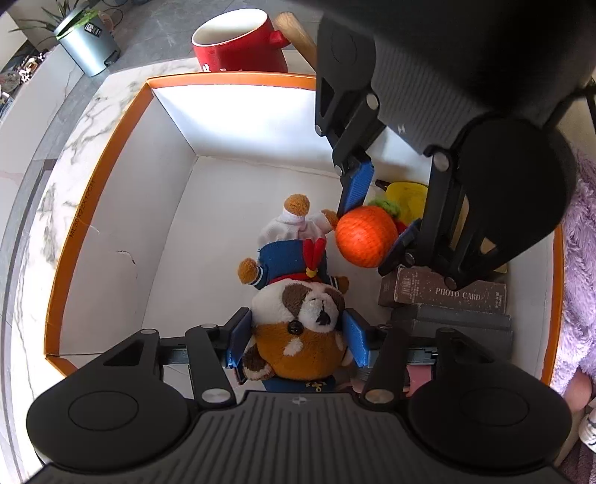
Compute the norm of the vector from the plush dog at 294,298 to the spot at 140,356.
Approximately 72 mm

Distance between the spot at 255,222 and the spot at 206,431 please
Approximately 165 mm

i need the depth for the spot at 206,431
Approximately 47 mm

